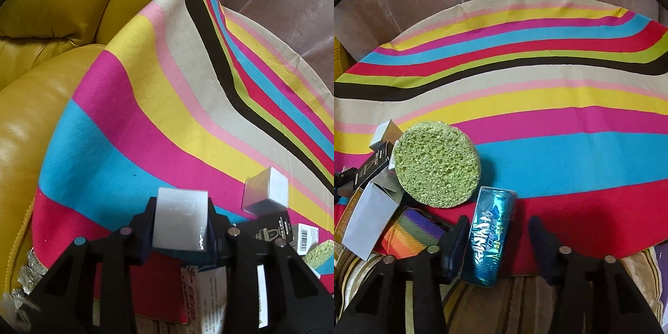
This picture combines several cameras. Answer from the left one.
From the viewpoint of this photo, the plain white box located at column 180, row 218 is 9.7 cm away.
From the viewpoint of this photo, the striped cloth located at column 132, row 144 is 13.9 cm away.
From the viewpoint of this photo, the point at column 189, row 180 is 15.8 cm away.
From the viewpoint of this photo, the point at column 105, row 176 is 12.6 cm away.
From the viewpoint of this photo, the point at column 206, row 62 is 17.0 cm away.
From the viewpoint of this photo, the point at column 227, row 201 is 15.9 cm away.
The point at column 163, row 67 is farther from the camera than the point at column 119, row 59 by 4.3 cm.
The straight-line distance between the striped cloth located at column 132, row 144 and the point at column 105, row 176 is 3.7 cm.
